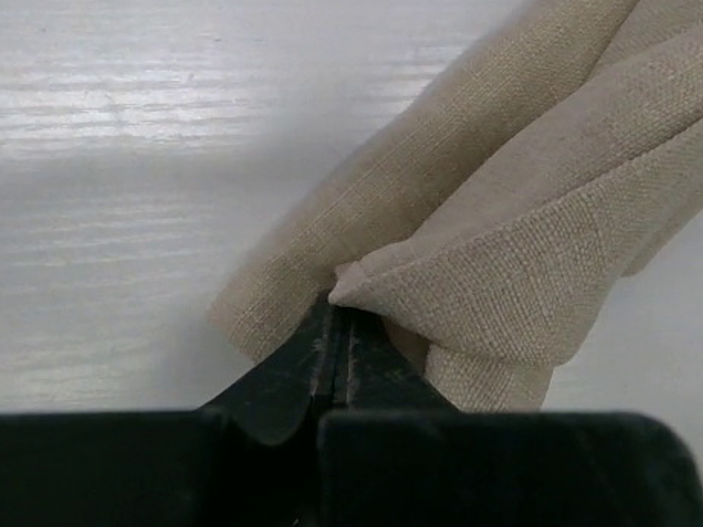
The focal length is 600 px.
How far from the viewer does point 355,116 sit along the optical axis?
0.166 metres

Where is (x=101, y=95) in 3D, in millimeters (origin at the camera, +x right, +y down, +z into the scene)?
(-65, -44, 156)

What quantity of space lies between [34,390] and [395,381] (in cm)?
12.1

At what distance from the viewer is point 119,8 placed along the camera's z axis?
153 millimetres

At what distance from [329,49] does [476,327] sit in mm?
88

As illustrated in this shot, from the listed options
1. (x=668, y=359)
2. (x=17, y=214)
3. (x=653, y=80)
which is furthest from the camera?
(x=668, y=359)

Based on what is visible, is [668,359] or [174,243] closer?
[174,243]

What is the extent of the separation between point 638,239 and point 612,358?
0.074 metres

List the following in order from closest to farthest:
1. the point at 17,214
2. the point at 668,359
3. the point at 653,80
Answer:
1. the point at 653,80
2. the point at 17,214
3. the point at 668,359

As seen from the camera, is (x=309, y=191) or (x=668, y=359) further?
(x=668, y=359)

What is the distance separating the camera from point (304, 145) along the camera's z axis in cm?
16.5

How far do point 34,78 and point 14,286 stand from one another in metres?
0.055

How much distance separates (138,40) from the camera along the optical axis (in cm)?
15.5

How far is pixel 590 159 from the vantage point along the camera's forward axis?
12.6 cm

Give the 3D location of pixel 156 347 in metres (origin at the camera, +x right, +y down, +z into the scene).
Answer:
(-0.054, 0.023, 0.169)

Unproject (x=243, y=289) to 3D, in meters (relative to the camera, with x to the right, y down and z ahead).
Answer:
(-0.029, 0.007, 0.165)

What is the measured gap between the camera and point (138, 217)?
0.533 feet

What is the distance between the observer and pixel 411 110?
167 millimetres

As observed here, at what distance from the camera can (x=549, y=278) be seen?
12.3 cm

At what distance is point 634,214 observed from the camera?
0.408 feet

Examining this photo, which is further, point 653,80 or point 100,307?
point 100,307

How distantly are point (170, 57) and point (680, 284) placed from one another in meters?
0.169

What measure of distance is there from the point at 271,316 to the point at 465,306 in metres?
0.061
